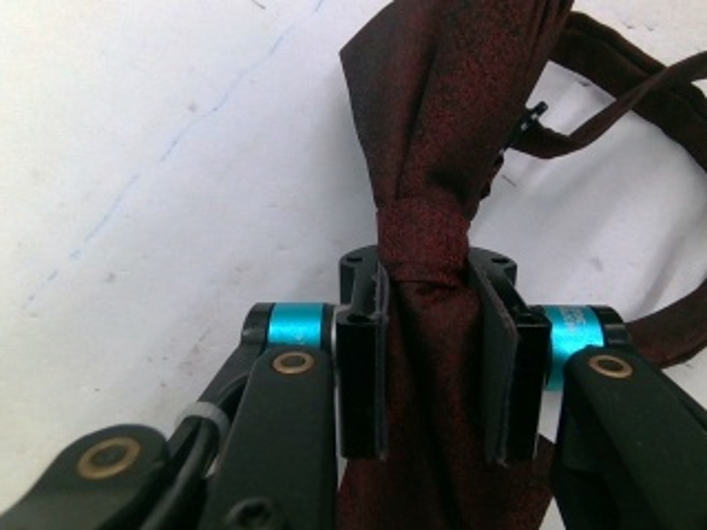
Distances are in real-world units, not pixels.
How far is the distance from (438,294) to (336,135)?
67 mm

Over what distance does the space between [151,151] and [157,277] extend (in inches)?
1.33

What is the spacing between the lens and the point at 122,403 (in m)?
0.111

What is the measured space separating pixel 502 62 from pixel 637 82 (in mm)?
75

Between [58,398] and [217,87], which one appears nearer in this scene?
[58,398]

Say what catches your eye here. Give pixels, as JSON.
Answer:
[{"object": "bow tie", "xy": [449, 98]}]

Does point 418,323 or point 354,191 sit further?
point 354,191

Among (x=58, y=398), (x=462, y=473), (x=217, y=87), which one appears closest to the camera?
(x=462, y=473)

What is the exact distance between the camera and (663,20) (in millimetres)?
148

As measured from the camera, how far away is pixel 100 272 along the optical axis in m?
0.118

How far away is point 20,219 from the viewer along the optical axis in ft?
0.394

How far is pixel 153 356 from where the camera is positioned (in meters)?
0.114

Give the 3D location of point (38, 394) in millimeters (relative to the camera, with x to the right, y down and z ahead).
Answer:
(-71, 29, 111)

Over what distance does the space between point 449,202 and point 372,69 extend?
0.030 m

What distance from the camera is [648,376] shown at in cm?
6.4

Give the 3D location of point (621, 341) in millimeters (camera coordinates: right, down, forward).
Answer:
(44, 12, 75)

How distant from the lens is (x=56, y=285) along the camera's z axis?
4.60 inches

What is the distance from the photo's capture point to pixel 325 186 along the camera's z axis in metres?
0.127
